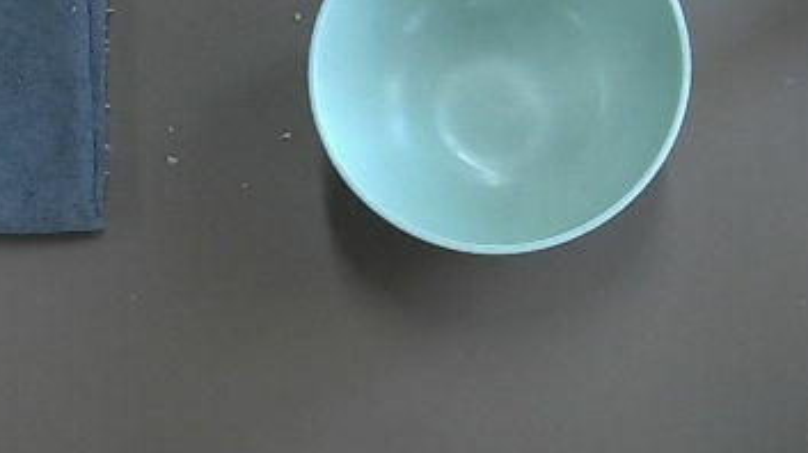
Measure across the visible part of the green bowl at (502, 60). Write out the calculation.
Actual span ≈ 13.4 cm
Opposite edges: (310, 69), (690, 69)
Span in the image = 690 - 310 = 380 px
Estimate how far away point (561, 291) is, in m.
0.42
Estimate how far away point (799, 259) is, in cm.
40.9
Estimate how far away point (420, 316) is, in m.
0.42
